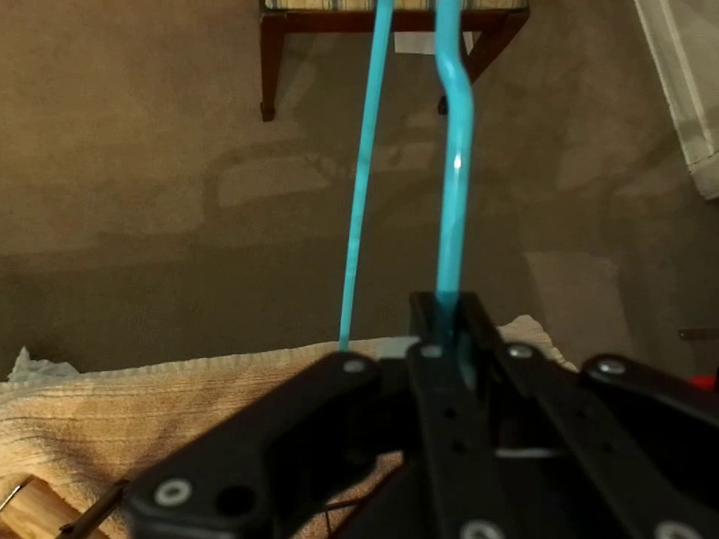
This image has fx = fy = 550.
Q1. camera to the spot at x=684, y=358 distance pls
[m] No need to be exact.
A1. 1.47 metres

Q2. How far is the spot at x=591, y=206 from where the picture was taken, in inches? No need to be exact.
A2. 59 inches

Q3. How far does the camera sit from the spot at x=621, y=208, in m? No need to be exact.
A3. 1.52 metres

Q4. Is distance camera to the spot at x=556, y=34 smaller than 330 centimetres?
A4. yes

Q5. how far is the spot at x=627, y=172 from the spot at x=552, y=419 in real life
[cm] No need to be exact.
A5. 164 centimetres

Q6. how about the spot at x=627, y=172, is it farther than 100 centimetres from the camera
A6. yes

